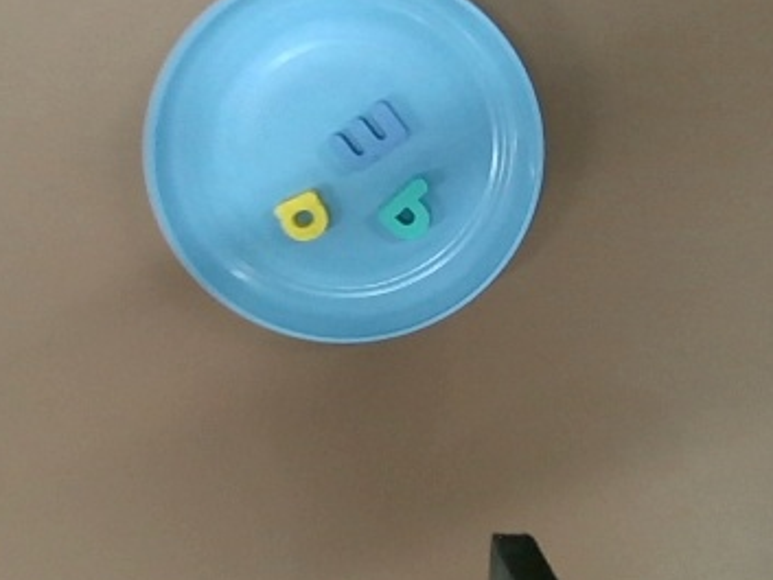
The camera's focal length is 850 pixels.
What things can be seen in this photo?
A blue plate, three small letter-like pieces in yellow, green and purple-blue, a brown surface, and a dark object at the bottom edge.
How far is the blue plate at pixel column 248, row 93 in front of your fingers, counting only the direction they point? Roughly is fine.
around 28 cm
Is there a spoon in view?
No, there is no spoon in view.
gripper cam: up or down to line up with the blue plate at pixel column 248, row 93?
up
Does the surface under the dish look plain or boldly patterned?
It looks plain, with no bold pattern.
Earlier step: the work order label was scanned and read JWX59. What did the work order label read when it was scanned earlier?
The work order label read JWX59.
